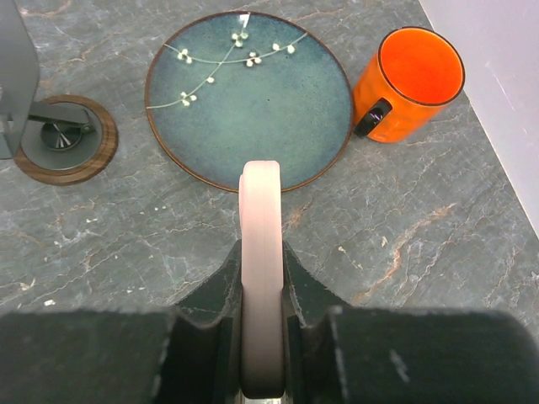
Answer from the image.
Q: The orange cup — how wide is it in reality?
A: Approx. 7.9 centimeters.
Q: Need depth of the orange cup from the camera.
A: Approx. 33.9 centimeters.
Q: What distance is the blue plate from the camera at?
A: Approx. 35.4 centimeters.
